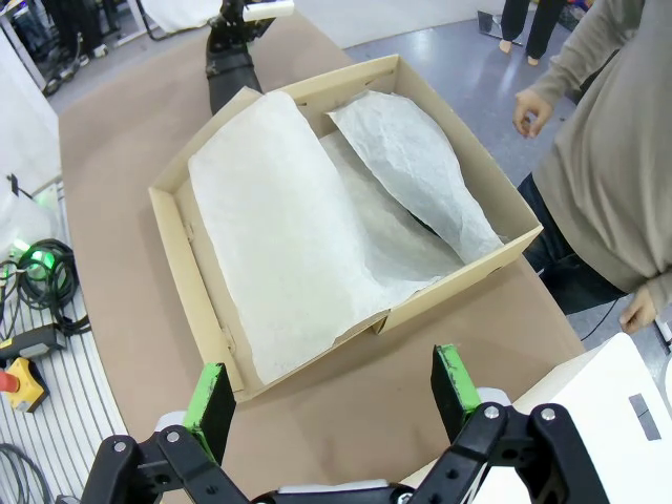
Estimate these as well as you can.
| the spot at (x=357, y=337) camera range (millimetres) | 463 |
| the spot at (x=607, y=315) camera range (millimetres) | 1321 |
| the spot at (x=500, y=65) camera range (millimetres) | 2031 |
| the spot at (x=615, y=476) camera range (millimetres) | 307 |
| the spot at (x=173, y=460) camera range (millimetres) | 80 |
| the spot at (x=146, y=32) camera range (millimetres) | 2184 |
